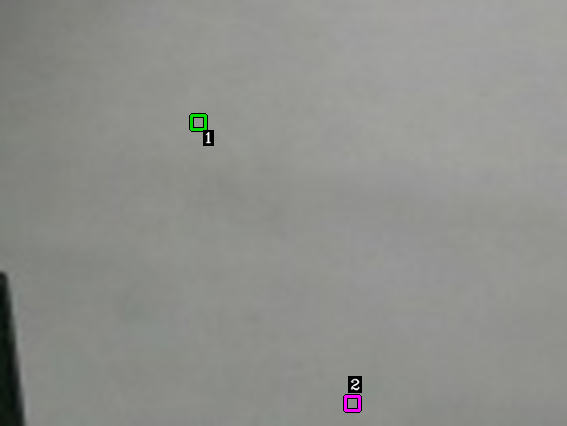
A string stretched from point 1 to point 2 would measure 78 millimeters.
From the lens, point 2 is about 154 millimeters away.
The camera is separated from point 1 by 201 millimeters.
